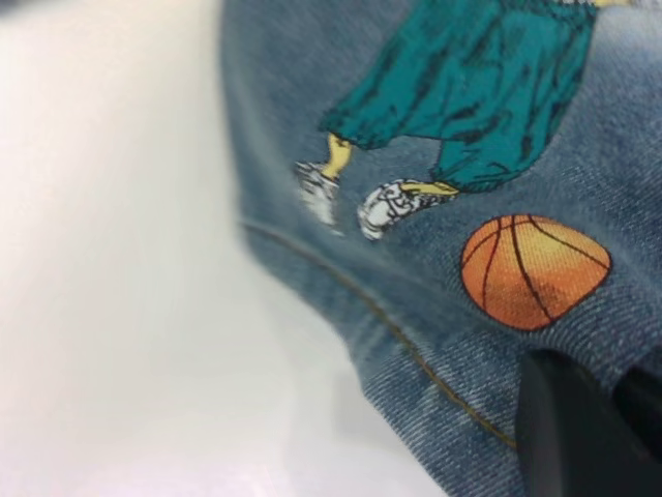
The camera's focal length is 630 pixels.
<question>Tell me the distance from the viewpoint to point x=184, y=387. Give it in meters. Roughly is fine.</question>
<answer>0.27</answer>
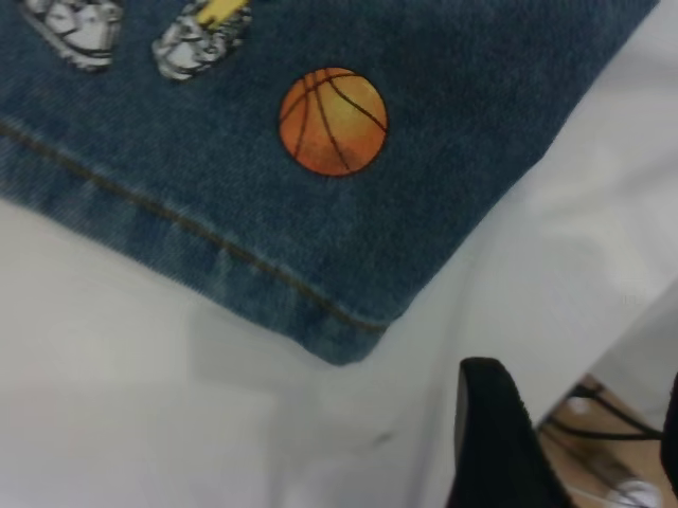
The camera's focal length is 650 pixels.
<question>Tell me the distance from the viewpoint to point x=235, y=232. Give it in meters. Roughly is fine.</question>
<answer>0.18</answer>
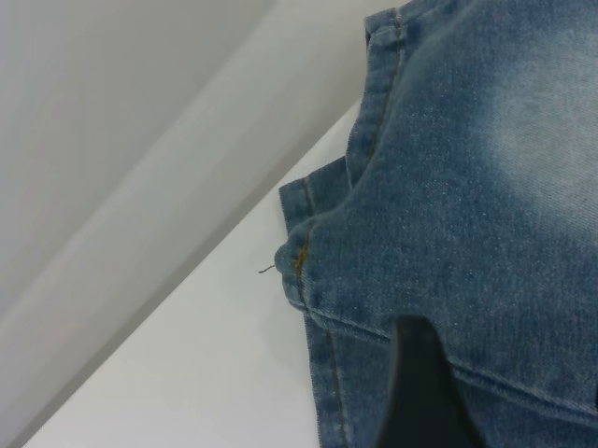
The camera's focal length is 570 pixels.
<question>Tell me the distance from the viewpoint to point x=243, y=123. Give it in meters. Roughly is fine.</question>
<answer>0.33</answer>
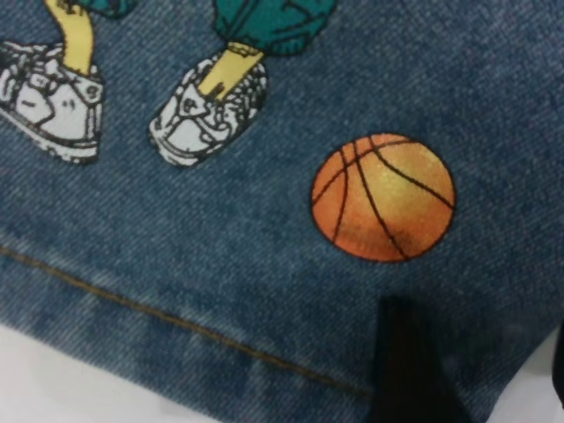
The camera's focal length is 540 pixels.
<question>Tell me the distance from the viewpoint to point x=498, y=244. Give it in meters. Roughly is fine.</question>
<answer>0.11</answer>
